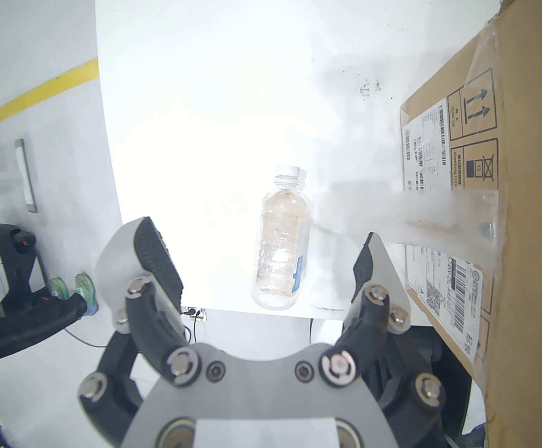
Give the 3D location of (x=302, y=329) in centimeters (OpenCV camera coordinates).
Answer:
(15.3, 51.1, 101.2)

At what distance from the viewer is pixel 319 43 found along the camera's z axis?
0.250 metres

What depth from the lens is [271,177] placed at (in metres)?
0.296

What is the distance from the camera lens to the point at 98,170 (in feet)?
3.562

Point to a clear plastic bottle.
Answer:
(278,249)

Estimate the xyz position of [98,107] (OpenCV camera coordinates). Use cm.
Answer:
(-90.4, -61.1, 100.8)

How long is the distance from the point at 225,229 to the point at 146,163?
0.562 ft

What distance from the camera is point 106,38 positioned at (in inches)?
11.94

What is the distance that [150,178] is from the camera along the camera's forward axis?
33.6cm

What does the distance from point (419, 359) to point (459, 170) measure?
13.7cm

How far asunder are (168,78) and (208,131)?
104mm

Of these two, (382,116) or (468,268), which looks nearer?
(468,268)

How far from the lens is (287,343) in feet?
3.418

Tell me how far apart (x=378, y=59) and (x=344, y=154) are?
11.5cm

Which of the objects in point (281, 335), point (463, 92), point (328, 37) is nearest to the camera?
point (463, 92)

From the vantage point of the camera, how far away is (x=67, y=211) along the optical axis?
119.2 cm

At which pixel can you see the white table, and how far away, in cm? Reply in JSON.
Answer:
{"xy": [209, 78], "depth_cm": 28.6}

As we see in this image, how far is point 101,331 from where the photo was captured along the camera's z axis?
1315 mm

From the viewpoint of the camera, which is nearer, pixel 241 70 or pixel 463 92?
pixel 463 92
